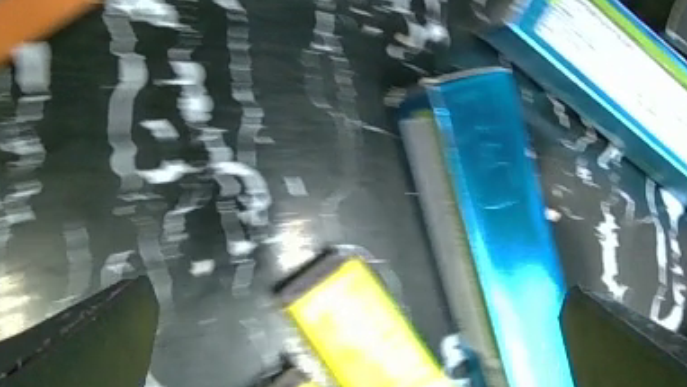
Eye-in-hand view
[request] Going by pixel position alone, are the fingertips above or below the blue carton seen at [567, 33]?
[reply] below
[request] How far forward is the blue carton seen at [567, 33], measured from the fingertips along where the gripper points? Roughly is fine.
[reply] around 0.20 meters
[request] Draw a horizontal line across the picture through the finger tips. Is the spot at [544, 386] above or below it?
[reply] below
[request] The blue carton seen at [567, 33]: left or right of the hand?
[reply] right
